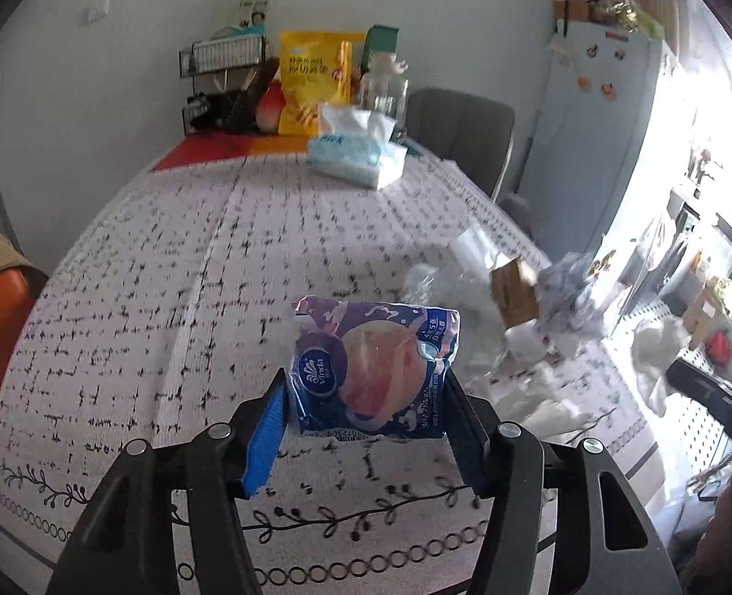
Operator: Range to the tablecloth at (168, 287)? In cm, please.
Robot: about 24.3 centimeters
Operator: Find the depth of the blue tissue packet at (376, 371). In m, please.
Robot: about 0.104 meters
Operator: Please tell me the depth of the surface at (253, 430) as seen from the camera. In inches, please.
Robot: about 3.1 inches
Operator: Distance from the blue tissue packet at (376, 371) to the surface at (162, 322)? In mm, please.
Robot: about 208 millimeters
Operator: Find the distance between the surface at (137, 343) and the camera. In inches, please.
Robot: about 7.6 inches
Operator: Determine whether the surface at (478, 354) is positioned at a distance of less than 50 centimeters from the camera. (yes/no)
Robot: yes
